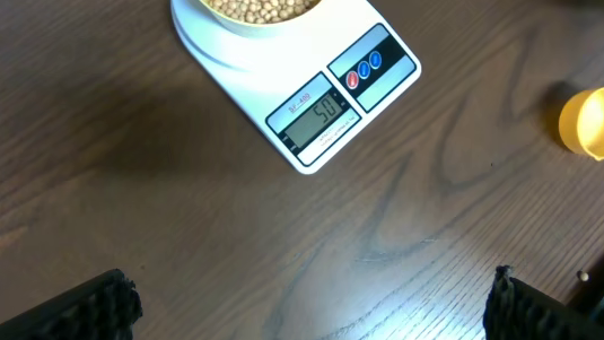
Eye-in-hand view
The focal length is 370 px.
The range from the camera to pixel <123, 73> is 335 mm.
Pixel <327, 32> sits 326 mm from the camera.
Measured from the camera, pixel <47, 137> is 323 mm away.
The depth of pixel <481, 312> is 322 mm.
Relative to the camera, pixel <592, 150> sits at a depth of 333 mm.
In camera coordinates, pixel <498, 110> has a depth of 351 mm.
